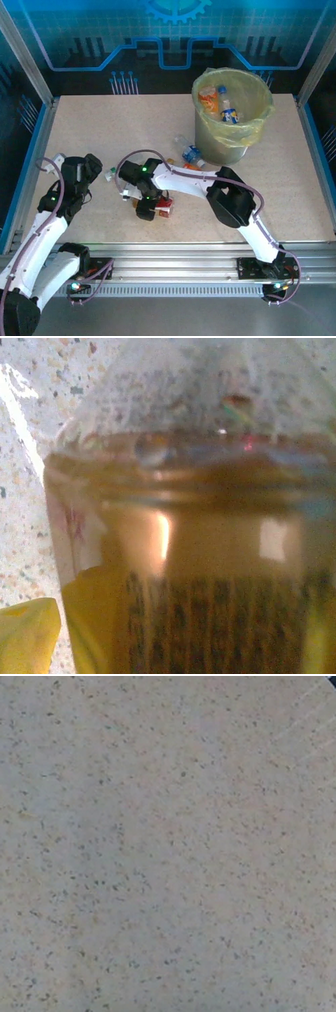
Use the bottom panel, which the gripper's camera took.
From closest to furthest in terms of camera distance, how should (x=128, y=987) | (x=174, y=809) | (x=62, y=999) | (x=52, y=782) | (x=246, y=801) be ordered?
1. (x=62, y=999)
2. (x=128, y=987)
3. (x=52, y=782)
4. (x=174, y=809)
5. (x=246, y=801)

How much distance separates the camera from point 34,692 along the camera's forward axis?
327 mm

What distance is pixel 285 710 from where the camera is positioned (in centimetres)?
48.3

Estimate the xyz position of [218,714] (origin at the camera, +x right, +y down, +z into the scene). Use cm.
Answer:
(3.7, -9.9, 42.6)

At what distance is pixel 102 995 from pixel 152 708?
20.9 cm

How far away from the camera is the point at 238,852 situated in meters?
0.378

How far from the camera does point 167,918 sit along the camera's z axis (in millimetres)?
319

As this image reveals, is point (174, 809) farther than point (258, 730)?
No

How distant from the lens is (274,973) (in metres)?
0.354

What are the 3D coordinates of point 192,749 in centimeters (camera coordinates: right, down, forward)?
(1.7, -6.7, 39.3)

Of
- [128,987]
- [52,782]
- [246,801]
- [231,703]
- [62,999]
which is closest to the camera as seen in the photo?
[62,999]

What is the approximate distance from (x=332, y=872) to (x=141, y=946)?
19.8 cm

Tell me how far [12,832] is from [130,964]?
0.099m

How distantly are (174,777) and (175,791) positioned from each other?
0.034ft

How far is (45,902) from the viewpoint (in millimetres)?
274

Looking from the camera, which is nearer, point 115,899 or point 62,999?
point 62,999

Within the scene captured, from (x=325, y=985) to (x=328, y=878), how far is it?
0.089 meters

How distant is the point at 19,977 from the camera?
24.9cm

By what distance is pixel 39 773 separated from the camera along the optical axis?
0.306 metres

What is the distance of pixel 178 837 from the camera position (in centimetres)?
35.0

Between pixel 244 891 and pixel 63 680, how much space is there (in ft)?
0.602

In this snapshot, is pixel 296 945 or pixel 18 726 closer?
pixel 18 726

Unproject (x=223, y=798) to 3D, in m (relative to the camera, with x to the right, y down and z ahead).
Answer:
(0.039, -0.031, 0.392)
